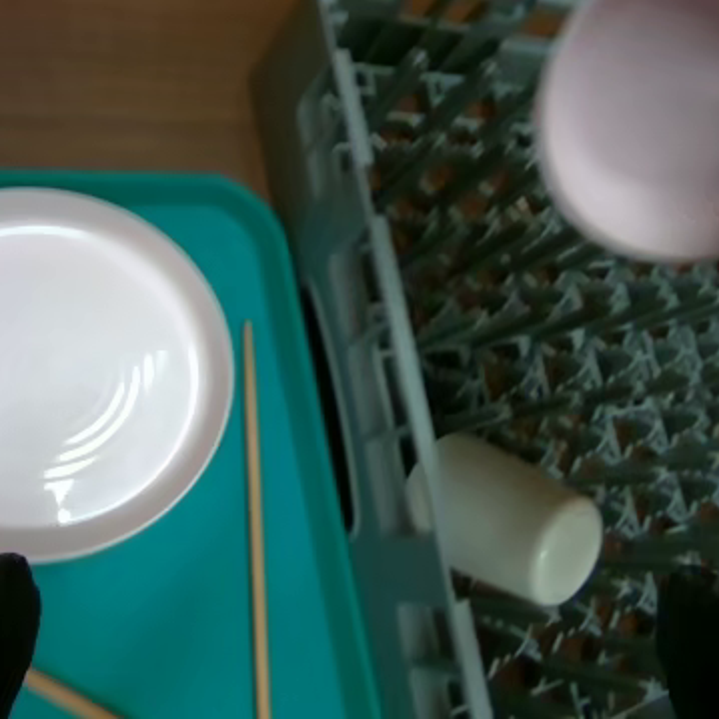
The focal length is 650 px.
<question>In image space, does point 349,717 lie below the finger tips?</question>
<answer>Yes.</answer>
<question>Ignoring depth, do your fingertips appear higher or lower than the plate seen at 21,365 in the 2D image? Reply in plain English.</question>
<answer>The fingertips are lower in the 2D image.</answer>
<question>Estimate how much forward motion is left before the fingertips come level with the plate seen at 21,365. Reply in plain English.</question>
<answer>That'd be 22.3 centimeters.</answer>
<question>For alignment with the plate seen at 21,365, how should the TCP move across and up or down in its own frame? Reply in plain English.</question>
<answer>You'd move 16.7 centimeters to the left and 7.5 centimeters down.</answer>
